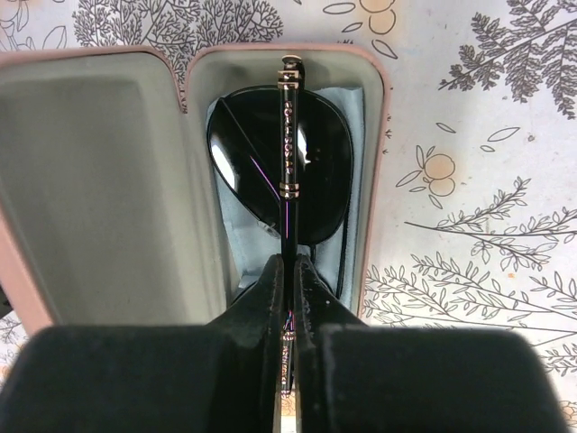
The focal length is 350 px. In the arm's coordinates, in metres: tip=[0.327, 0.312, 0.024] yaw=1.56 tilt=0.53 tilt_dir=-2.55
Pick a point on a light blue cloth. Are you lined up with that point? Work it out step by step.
Light blue cloth: at (253, 243)
Going straight down, the gripper lands at: (297, 251)
Gap right in the image ≈ -0.020 m
Gap up in the image ≈ 0.002 m
Image right, in the arm's axes = (cos(yaw), sin(yaw)) = (cos(1.56), sin(1.56)) = (0.011, 1.000)
Image up, in the arm's axes = (-sin(yaw), cos(yaw)) = (-1.000, 0.011)
Move = gap right · image right + gap up · image up = -0.020 · (0.011, 1.000) + 0.002 · (-1.000, 0.011) = (-0.002, -0.020) m
New position = tip + move = (0.327, 0.312) + (-0.002, -0.020) = (0.325, 0.292) m
Distance to move = √((-0.002)² + (-0.020)²) = 0.02010 m
Lined up (within 0.02 m)? 0.02010 ≥ 0.02, so no
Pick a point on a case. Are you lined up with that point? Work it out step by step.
Case: at (114, 239)
Going straight down, the gripper lands at: (297, 251)
Gap right in the image ≈ -0.047 m
Gap up in the image ≈ 0.025 m
Image right, in the arm's axes = (cos(yaw), sin(yaw)) = (cos(1.56), sin(1.56)) = (0.011, 1.000)
Image up, in the arm's axes = (-sin(yaw), cos(yaw)) = (-1.000, 0.011)
Move = gap right · image right + gap up · image up = -0.047 · (0.011, 1.000) + 0.025 · (-1.000, 0.011) = (-0.026, -0.047) m
New position = tip + move = (0.327, 0.312) + (-0.026, -0.047) = (0.301, 0.265) m
Distance to move = √((-0.026)² + (-0.047)²) = 0.054 m
Lined up (within 0.02 m)? 0.054 ≥ 0.02, so no
